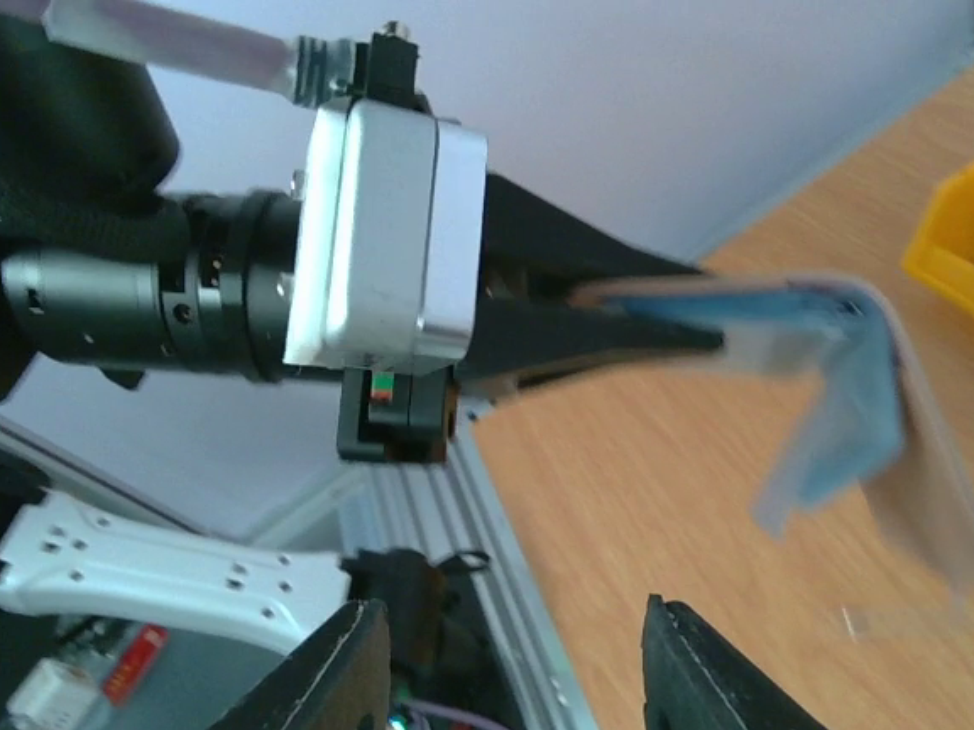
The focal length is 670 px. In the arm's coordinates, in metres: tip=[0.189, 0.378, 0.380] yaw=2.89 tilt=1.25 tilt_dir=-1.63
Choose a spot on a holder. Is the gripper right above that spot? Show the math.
Holder: at (846, 397)
Spot straight below the gripper: below the picture
Gap right in the picture: about 0.059 m
Gap up in the picture: about 0.082 m
Picture right, in the arm's axes = (cos(yaw), sin(yaw)) = (cos(2.89), sin(2.89)) = (-0.969, 0.249)
Picture up, in the arm's axes = (-sin(yaw), cos(yaw)) = (-0.249, -0.969)
Move = gap right * picture right + gap up * picture up = 0.059 * (-0.969, 0.249) + 0.082 * (-0.249, -0.969) = (-0.078, -0.065) m
New position = tip + move = (0.189, 0.378) + (-0.078, -0.065) = (0.111, 0.313) m
Length of the move = sqrt((-0.078)^2 + (-0.065)^2) = 0.102 m
Lined up (within 0.02 m)? 0.102 >= 0.02, so no
